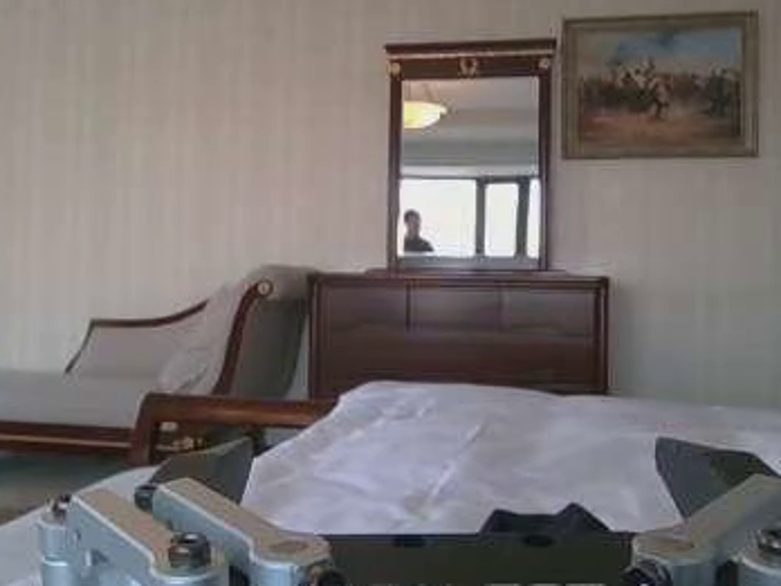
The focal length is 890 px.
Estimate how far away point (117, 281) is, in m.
4.06
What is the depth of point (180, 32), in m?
4.04
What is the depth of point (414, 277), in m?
3.35
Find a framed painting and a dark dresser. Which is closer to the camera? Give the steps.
Framed painting: pixel (656, 86), depth ≈ 364.9 cm
Dark dresser: pixel (526, 331), depth ≈ 326.9 cm
Comparison: 326.9 < 364.9
Closer to the camera: dark dresser
